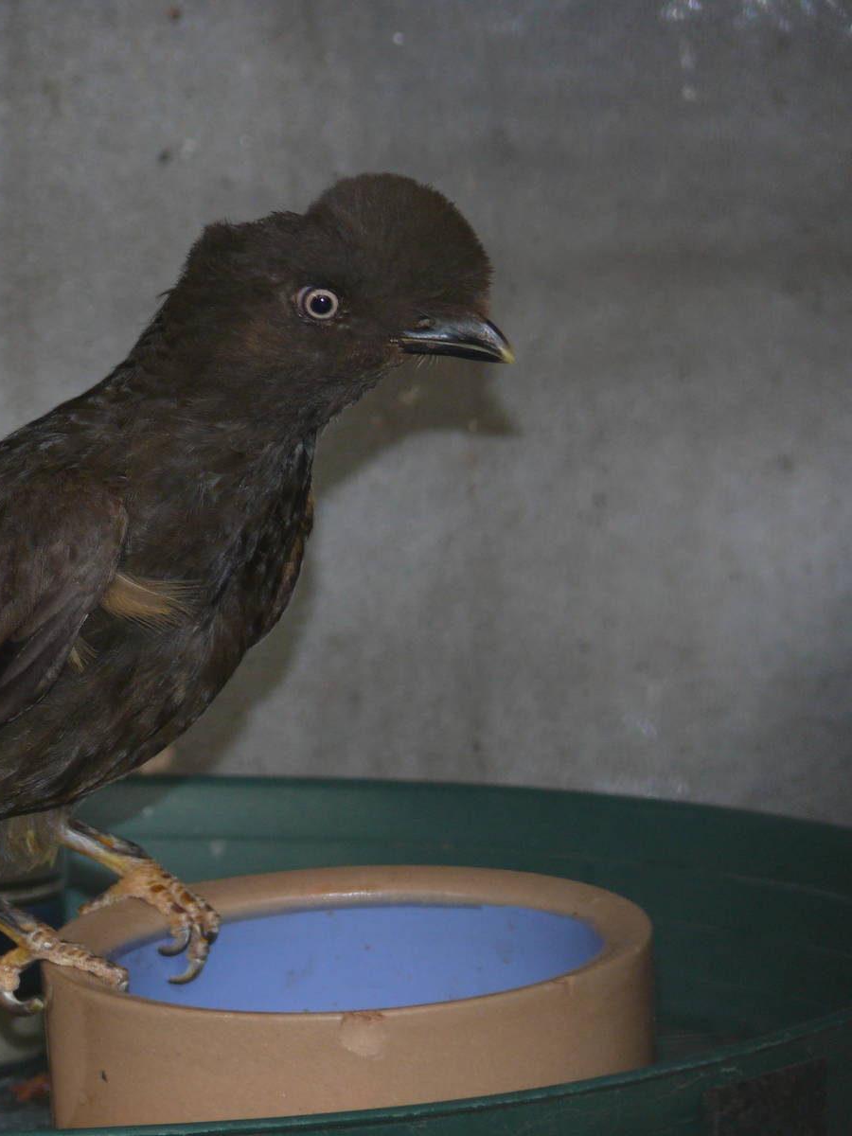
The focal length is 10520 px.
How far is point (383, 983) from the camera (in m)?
2.58
